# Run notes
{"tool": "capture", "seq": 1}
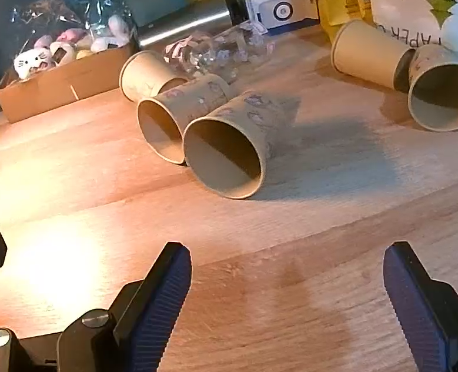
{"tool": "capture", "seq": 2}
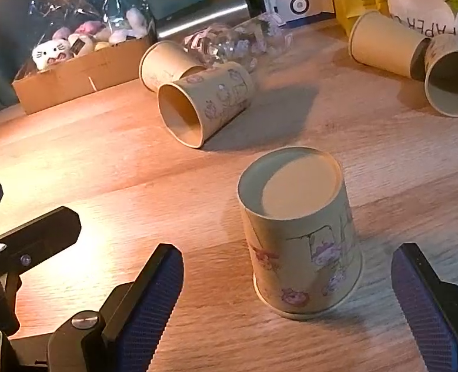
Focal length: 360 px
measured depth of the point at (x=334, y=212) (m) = 0.165
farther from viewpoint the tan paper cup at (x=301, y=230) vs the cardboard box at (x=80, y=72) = cardboard box
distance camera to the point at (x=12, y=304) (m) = 0.103
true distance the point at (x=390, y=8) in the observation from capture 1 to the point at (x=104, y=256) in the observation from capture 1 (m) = 0.392
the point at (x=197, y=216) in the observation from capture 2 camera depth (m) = 0.297
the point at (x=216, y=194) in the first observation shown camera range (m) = 0.317
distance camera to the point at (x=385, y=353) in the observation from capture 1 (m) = 0.182
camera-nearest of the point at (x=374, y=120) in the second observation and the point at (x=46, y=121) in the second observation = point at (x=374, y=120) in the second observation
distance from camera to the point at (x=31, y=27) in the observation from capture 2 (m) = 0.536
